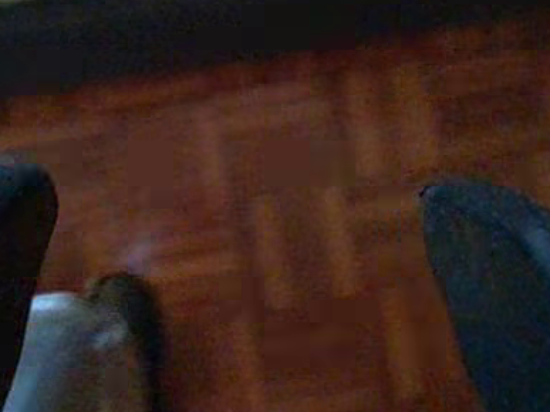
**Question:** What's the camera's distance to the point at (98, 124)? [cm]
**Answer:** 61.1 cm

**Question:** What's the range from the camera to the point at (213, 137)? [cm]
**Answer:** 62.3 cm

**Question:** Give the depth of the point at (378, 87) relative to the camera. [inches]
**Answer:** 25.2 in

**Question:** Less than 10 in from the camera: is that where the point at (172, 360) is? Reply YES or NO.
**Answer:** NO

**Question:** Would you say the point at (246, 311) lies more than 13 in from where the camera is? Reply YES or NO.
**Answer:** YES

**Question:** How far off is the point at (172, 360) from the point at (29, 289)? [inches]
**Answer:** 21.9 in

